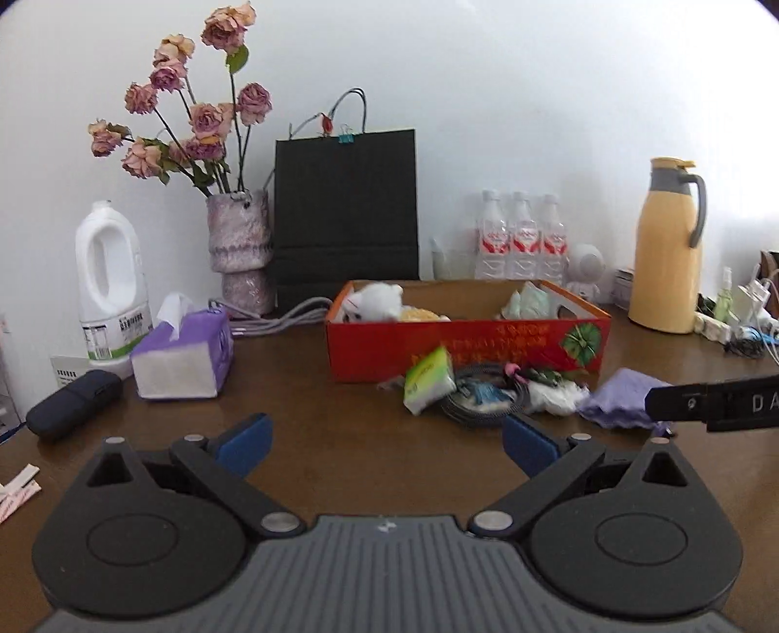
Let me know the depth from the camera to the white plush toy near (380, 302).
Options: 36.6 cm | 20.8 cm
36.6 cm

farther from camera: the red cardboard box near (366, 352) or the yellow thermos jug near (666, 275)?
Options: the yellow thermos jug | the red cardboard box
the yellow thermos jug

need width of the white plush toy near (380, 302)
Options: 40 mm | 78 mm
40 mm

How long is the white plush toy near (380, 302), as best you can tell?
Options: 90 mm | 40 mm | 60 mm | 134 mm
60 mm

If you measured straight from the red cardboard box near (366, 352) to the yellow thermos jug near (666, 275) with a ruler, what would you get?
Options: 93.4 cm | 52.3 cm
52.3 cm

